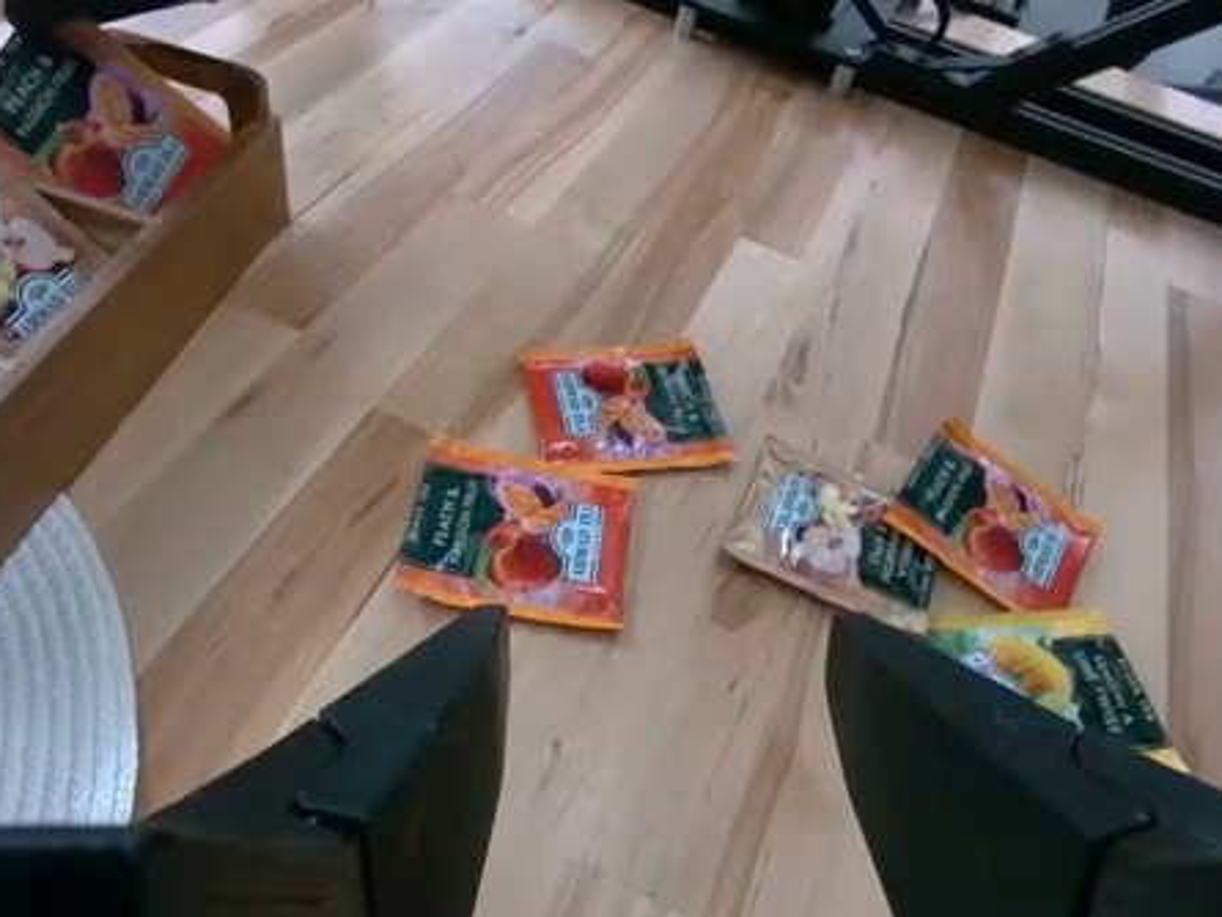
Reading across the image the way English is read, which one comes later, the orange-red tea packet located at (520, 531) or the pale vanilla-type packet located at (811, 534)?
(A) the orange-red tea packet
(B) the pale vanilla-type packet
B
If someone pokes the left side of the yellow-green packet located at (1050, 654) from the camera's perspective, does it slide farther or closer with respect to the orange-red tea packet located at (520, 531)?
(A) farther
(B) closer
A
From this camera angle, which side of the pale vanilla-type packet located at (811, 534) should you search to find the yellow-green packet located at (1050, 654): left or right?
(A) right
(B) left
A
